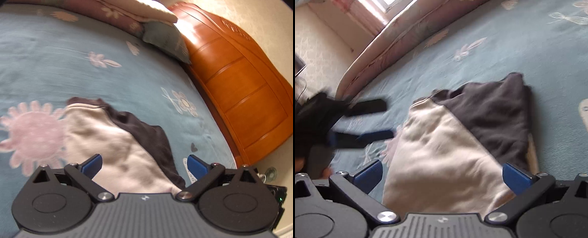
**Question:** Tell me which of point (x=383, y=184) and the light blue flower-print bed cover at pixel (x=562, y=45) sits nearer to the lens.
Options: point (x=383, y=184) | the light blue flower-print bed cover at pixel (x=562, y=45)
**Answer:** the light blue flower-print bed cover at pixel (x=562, y=45)

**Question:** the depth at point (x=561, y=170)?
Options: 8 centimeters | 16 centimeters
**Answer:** 16 centimeters

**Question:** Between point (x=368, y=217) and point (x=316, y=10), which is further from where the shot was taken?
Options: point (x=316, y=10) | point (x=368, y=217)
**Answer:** point (x=316, y=10)

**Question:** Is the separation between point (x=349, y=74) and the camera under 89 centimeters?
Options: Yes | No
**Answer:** No

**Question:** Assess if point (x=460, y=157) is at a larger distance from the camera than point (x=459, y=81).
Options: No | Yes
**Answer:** No

